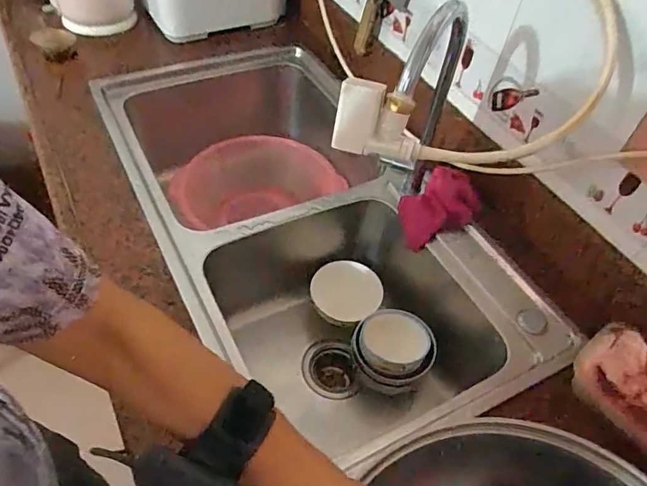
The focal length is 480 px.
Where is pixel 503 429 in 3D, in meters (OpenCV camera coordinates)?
(0.158, 0.165, 0.407)

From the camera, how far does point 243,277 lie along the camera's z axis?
0.755 m

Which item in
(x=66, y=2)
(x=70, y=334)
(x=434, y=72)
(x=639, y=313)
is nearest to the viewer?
(x=70, y=334)

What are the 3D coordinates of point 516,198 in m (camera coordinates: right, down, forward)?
(0.274, -0.060, 0.686)

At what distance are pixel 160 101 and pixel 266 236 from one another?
0.517 metres

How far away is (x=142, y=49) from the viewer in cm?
106.1

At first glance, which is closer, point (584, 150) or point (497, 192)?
point (584, 150)

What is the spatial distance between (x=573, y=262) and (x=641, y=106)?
7.91 inches

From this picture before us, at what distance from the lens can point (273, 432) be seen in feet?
1.086

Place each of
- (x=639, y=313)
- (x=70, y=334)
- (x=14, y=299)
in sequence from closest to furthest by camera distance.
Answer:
(x=14, y=299) → (x=70, y=334) → (x=639, y=313)

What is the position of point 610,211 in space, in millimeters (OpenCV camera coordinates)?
(344, -35, 580)

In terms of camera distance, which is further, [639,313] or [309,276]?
[309,276]

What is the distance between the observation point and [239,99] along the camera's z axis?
101.7cm

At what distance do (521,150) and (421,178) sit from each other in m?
0.262

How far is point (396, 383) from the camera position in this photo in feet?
2.185

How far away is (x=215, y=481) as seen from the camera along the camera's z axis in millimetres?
435

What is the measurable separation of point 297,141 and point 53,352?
75.7 cm

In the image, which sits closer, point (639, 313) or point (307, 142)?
point (639, 313)

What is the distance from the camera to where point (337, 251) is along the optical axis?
794 millimetres

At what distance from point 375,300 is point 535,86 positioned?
0.363m

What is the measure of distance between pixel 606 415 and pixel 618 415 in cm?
1.1

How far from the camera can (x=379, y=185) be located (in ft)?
2.513

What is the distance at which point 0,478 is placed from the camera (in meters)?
0.327
